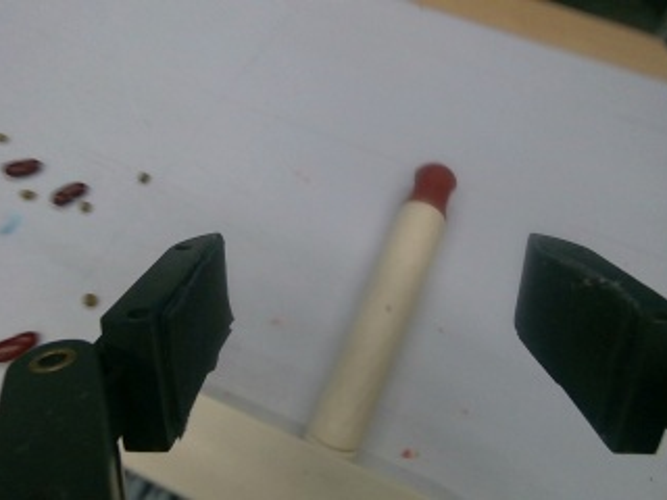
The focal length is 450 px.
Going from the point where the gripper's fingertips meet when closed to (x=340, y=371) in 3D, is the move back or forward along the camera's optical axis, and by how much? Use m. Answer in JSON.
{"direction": "forward", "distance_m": 0.076}

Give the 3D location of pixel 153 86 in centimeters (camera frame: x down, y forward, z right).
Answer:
(-9.4, 26.1, -10.4)

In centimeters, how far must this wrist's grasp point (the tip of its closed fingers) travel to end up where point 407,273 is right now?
10.6

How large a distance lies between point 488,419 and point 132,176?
20.2 centimetres

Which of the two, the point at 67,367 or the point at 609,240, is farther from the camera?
the point at 609,240

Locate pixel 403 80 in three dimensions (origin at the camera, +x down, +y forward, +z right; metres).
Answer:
(-0.108, 0.287, 0.044)

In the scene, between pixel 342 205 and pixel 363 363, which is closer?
pixel 363 363

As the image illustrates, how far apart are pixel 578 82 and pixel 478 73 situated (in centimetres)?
7.1

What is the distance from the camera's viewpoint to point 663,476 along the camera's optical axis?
0.603 ft

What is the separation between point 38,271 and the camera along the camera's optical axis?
0.198 metres

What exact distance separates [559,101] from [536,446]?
21.9 centimetres

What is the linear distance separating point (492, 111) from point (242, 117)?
15.4 cm

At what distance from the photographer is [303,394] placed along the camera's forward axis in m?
0.184

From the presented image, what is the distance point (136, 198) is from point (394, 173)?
0.134 metres

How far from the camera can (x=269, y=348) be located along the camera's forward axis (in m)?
0.192

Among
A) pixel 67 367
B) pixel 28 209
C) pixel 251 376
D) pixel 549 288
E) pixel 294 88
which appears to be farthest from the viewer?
pixel 294 88

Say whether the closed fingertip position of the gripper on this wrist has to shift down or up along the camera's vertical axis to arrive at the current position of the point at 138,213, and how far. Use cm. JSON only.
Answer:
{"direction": "up", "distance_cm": 2.4}

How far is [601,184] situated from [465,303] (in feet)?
0.404

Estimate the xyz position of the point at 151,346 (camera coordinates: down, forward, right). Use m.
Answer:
(0.014, 0.067, -0.027)

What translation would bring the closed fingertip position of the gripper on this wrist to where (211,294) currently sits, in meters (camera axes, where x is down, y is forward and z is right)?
(0.002, -0.023, -0.034)

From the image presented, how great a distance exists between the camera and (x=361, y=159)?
250 mm

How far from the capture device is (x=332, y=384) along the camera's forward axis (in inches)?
7.30

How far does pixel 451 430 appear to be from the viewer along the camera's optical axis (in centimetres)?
18.4

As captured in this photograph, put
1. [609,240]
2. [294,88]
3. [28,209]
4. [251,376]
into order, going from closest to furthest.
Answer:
[251,376]
[28,209]
[609,240]
[294,88]

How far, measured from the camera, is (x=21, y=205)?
0.213 meters

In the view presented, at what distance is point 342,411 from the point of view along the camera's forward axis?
0.180 metres
